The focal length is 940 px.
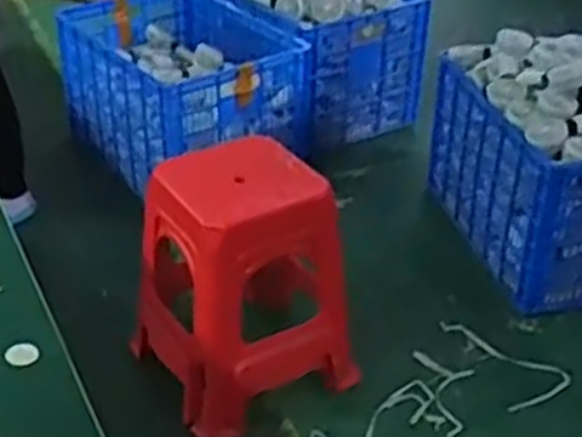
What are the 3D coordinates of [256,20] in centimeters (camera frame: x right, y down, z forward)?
(-8.8, -49.5, 242.0)

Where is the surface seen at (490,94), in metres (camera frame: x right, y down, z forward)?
(0.426, -0.264, 2.079)

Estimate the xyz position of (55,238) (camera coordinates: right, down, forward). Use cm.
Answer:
(-59.5, 5.0, 236.2)

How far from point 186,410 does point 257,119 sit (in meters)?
0.82

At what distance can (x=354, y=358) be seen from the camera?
6.219 feet

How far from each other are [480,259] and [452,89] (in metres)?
0.39

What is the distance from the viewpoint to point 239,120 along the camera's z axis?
90.06 inches

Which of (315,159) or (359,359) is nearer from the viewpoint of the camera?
(359,359)

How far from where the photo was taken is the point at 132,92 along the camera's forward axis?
225.6 cm

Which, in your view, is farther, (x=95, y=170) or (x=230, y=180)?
(x=95, y=170)

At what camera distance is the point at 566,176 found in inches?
76.59

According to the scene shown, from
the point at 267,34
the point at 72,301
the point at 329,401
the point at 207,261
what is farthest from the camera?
the point at 267,34

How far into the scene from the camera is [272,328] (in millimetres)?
2123

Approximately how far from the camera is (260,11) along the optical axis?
2430 mm

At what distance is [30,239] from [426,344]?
107.3cm

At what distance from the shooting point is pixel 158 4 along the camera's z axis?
250.7 cm

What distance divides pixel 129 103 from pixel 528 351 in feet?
3.58

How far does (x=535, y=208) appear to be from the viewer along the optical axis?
6.505 ft

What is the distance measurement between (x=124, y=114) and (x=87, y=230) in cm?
29.8

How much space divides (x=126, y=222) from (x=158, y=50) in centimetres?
50.3

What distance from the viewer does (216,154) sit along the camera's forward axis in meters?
1.76

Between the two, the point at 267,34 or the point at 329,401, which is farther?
the point at 267,34

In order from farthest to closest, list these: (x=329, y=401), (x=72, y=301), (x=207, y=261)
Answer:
(x=72, y=301) → (x=329, y=401) → (x=207, y=261)
